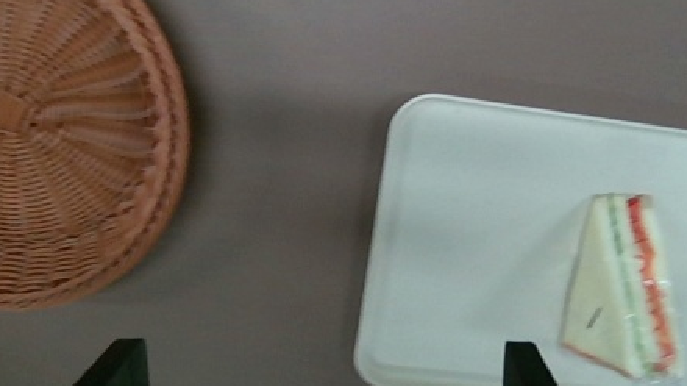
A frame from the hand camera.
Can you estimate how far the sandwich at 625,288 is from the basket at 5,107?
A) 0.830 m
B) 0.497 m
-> B
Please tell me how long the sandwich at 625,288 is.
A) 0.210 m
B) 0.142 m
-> B
